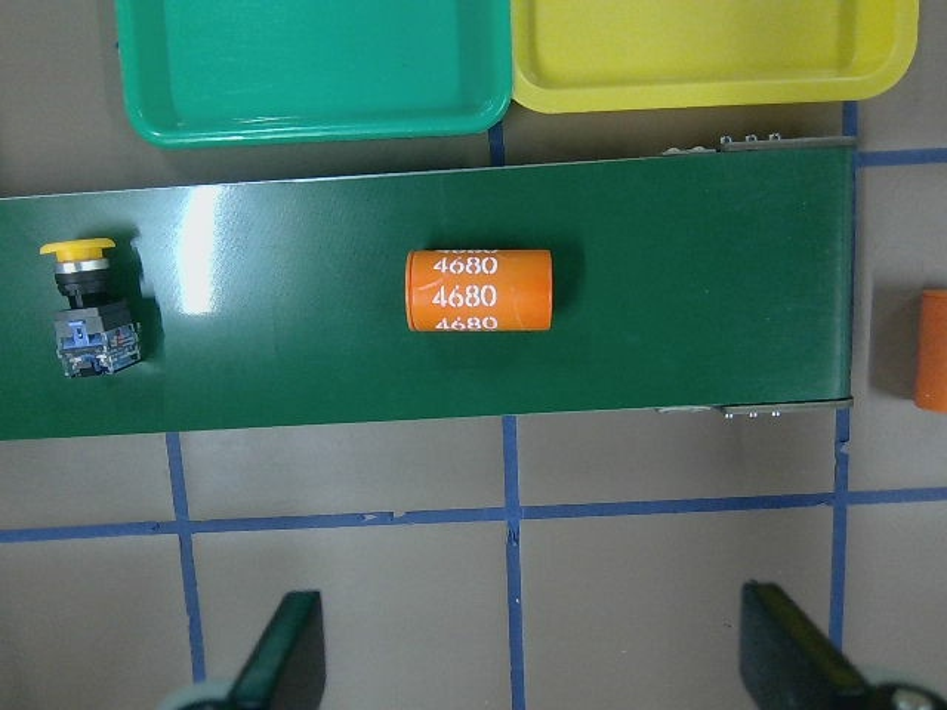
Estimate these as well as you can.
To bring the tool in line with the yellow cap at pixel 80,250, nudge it left.
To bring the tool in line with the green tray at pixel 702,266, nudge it right.
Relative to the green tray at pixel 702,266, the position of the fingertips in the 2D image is lower.
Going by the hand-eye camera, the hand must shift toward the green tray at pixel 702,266 up.
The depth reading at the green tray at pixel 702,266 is 41 cm.
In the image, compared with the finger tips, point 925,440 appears higher.
